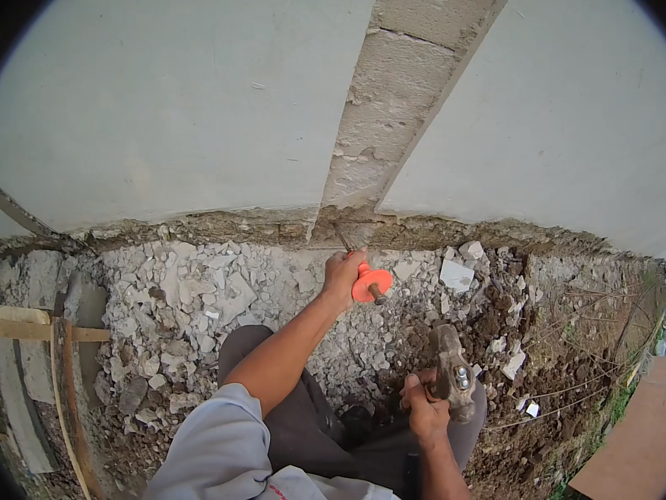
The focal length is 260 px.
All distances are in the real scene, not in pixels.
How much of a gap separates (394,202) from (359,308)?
379mm

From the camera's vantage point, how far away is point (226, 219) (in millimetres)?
482

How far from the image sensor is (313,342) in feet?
1.344

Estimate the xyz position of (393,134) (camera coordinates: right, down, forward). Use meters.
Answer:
(0.080, -0.156, 0.313)

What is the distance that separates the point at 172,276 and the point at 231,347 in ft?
0.834

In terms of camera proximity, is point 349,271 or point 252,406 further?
point 349,271

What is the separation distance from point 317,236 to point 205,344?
1.314ft

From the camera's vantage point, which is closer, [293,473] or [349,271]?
[293,473]

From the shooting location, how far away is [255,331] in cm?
45.1

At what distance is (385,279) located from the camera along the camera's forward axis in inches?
18.06

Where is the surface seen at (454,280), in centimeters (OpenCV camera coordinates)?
(36.4, 8.7, 70.9)

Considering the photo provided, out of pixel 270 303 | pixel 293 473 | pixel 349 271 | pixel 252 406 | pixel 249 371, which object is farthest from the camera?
pixel 270 303

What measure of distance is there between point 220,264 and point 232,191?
0.225 metres

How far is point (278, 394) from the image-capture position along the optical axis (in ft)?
1.156

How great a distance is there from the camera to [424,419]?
0.267 meters

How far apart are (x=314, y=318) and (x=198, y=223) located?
311 mm

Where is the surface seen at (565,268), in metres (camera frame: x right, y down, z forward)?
(1.103, 0.068, 0.846)

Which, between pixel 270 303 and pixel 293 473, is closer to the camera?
pixel 293 473

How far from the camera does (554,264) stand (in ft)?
2.728

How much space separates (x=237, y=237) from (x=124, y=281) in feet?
1.154

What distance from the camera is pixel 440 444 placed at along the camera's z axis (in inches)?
10.66

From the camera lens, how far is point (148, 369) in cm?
44.3

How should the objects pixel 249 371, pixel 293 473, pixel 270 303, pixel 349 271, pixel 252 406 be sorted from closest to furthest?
pixel 293 473
pixel 252 406
pixel 249 371
pixel 349 271
pixel 270 303
